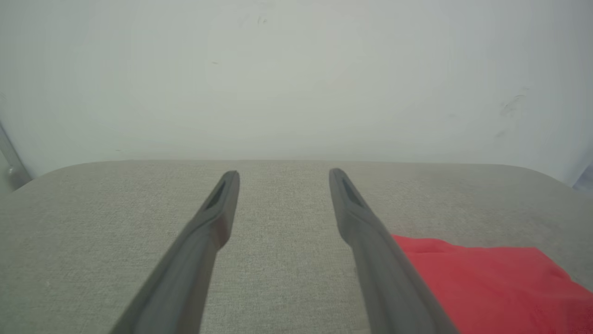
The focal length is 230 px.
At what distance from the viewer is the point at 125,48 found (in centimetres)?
49.2

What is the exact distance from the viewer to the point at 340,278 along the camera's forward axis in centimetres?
23.2

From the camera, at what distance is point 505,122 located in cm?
68.2

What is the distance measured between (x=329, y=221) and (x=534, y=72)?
788mm

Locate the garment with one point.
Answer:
[491,287]

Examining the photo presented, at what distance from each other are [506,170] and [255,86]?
60.6cm

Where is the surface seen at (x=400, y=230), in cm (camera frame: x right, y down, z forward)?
(13.7, 9.5, 29.5)

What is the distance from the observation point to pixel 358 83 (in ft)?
1.903

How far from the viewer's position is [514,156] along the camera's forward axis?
748mm

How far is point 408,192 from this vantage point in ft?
1.228

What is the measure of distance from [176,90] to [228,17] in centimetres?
20.7

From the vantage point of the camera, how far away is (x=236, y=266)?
0.769ft

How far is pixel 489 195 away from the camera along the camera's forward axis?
385 mm

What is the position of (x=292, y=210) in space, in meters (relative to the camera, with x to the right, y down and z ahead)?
(-0.005, 0.073, 0.317)

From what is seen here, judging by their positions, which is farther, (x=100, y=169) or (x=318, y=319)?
(x=100, y=169)

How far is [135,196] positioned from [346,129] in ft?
1.655

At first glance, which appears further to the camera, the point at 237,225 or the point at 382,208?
the point at 382,208

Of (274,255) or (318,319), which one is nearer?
(318,319)
